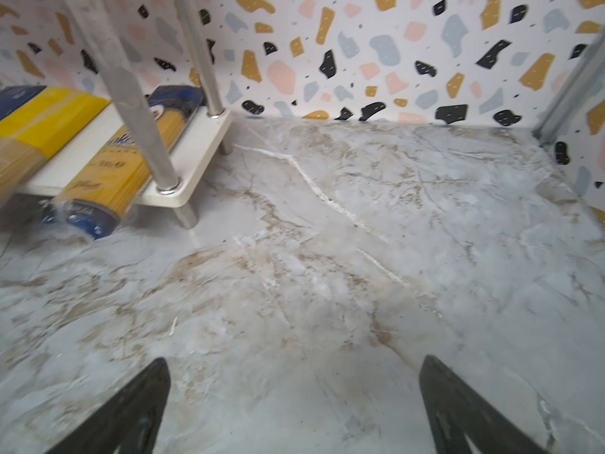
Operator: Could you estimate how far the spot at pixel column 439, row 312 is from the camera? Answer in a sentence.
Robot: Measured from the camera, the spot at pixel column 439, row 312 is 267 mm away.
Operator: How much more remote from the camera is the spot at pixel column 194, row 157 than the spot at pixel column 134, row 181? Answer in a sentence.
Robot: The spot at pixel column 194, row 157 is more remote from the camera than the spot at pixel column 134, row 181 by 51 mm.
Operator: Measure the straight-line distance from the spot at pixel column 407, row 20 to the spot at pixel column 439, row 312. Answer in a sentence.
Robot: The real-world distance between the spot at pixel column 407, row 20 and the spot at pixel column 439, row 312 is approximately 419 mm.
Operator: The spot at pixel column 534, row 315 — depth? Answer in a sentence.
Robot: From where the picture was taken, the spot at pixel column 534, row 315 is about 264 mm away.
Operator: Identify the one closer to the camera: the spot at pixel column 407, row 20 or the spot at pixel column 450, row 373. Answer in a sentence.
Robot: The spot at pixel column 407, row 20 and the spot at pixel column 450, row 373 differ in depth, and the closer of them is the spot at pixel column 450, row 373.
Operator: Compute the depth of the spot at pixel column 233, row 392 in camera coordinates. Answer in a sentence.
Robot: From the lens, the spot at pixel column 233, row 392 is about 228 mm away.
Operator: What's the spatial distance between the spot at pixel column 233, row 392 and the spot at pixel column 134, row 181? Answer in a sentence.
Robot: distance from the spot at pixel column 233, row 392 to the spot at pixel column 134, row 181 is roughly 232 mm
